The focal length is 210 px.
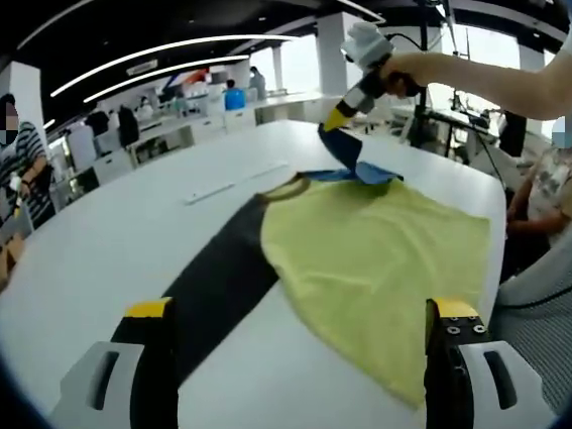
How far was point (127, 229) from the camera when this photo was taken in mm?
400

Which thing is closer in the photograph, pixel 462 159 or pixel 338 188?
pixel 338 188

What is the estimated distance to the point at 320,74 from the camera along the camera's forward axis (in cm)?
370.1

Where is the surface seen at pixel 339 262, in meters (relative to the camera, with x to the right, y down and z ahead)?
(0.072, 0.066, 0.278)

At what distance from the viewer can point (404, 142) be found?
1931 millimetres

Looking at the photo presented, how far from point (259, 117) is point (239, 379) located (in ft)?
9.783

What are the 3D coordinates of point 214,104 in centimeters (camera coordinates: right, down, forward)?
(-83.3, -124.1, 211.4)

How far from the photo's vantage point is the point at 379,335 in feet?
0.609

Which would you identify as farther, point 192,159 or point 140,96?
point 140,96

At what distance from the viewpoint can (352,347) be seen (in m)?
0.182

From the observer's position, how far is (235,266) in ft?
0.951

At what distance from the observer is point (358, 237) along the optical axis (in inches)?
12.31

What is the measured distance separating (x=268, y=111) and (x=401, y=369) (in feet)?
10.004

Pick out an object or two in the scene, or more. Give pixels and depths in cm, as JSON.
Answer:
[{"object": "white table", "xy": [119, 246], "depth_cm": 35.2}, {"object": "yellow garment", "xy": [371, 256], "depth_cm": 27.9}]

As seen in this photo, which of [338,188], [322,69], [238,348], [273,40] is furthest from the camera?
[273,40]

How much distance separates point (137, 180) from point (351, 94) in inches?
30.61

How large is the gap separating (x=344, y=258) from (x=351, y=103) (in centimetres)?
22.9

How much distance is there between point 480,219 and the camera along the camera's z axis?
0.296 metres
